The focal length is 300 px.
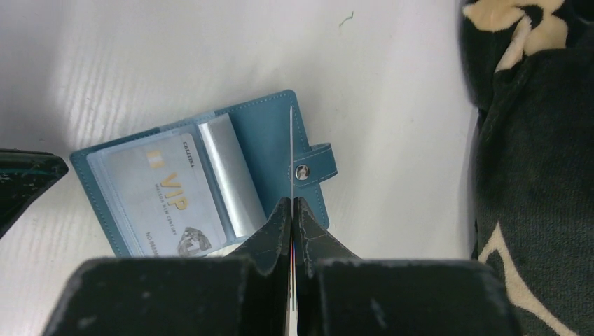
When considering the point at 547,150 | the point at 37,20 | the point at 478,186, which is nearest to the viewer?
the point at 37,20

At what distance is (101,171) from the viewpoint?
0.650ft

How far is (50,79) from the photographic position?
18.9cm

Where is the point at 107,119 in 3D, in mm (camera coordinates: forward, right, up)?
(202, -126, 34)

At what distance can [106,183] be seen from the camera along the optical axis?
0.655 ft

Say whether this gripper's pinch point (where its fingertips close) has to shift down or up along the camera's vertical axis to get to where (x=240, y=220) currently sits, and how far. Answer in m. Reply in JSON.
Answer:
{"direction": "down", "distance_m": 0.021}

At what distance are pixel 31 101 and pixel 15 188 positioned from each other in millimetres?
61

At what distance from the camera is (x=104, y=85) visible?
198mm

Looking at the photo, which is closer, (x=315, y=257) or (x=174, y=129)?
(x=315, y=257)

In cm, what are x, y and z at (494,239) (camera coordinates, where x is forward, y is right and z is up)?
(27.6, 18.3, -6.5)

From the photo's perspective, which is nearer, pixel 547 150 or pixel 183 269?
pixel 183 269

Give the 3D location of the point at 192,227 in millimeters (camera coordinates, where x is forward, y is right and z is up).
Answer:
(217, -74, -42)

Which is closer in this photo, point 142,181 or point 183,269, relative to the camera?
point 183,269

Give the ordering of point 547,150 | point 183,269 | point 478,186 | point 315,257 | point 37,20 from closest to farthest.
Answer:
point 183,269 → point 315,257 → point 37,20 → point 547,150 → point 478,186

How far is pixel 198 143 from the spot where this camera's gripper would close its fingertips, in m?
0.098

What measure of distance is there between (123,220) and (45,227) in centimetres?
5.0

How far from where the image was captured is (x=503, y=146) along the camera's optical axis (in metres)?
0.275

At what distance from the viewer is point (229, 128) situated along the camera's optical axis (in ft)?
0.698

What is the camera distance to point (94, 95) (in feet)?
0.649

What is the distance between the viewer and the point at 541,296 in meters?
0.247

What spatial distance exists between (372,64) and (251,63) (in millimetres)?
103

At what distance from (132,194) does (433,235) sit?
27.7 cm

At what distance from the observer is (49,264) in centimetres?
20.5

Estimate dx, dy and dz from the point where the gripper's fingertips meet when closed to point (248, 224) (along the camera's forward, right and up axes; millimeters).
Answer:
(79, -34, -25)

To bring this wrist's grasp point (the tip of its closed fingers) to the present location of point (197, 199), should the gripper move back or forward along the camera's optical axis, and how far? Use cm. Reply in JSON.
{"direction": "forward", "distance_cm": 6.5}

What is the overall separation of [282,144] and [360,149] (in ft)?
0.292
